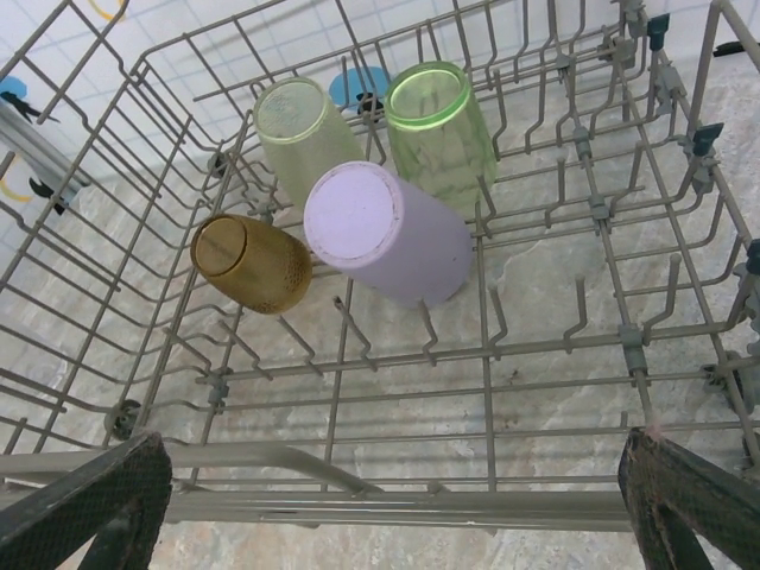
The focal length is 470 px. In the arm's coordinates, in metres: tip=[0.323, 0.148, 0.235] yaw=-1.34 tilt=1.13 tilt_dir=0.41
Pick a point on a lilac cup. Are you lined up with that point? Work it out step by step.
Lilac cup: pixel (386, 232)
Where the gripper would land if it went straight down: (472, 519)
Offset right in the image ~ -0.032 m
Offset up in the image ~ 0.140 m
Image right, in the arm's axes = (cos(yaw), sin(yaw)) = (cos(-1.34), sin(-1.34)) = (0.229, -0.973)
Image up, in the arm's axes = (-sin(yaw), cos(yaw)) = (0.973, 0.229)
Move = offset right * image right + offset up * image up = -0.032 * (0.229, -0.973) + 0.140 * (0.973, 0.229) = (0.129, 0.063) m
Goal = tip + move = (0.323, 0.148) + (0.129, 0.063) = (0.452, 0.211) m
Distance to move = sqrt(0.129**2 + 0.063**2) = 0.144 m
Lined up (within 0.02 m)? 0.144 >= 0.02, so no
